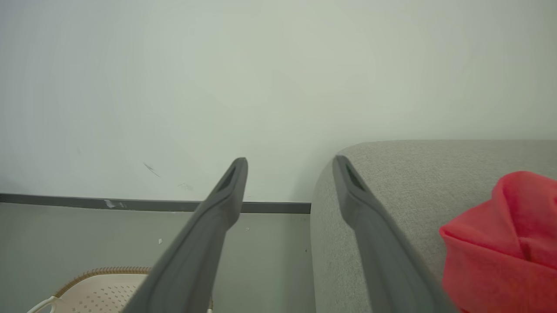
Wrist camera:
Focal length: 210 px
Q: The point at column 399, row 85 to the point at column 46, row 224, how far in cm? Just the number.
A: 106.8
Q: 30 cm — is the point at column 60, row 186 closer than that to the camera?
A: no
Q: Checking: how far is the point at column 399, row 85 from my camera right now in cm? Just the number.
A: 43.1
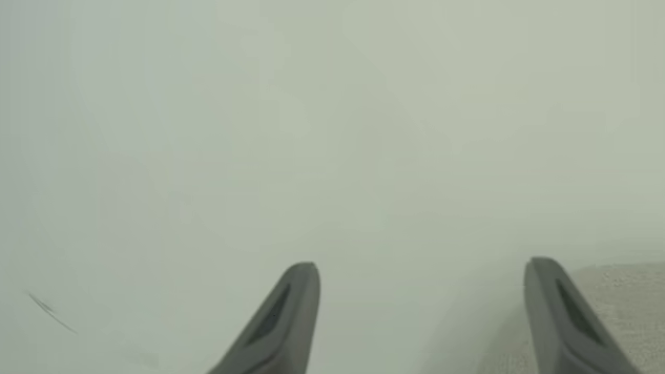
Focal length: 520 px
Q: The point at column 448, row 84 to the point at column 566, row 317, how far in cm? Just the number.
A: 33.2
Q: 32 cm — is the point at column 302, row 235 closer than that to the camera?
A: no
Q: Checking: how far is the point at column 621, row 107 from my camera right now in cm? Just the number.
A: 37.6
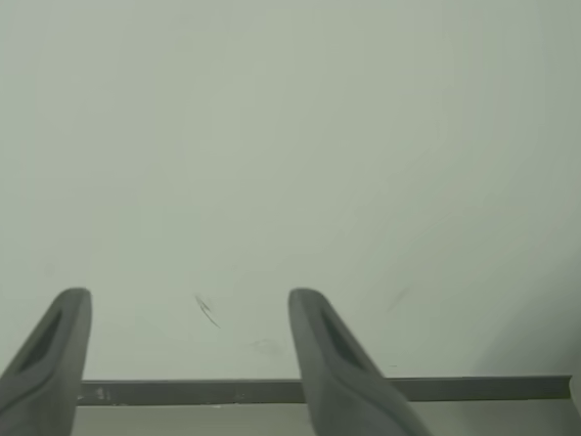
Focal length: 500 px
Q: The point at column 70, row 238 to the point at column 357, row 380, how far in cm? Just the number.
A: 55.8
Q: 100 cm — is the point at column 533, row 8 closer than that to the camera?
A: yes
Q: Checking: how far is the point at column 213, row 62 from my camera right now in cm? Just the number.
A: 50.3
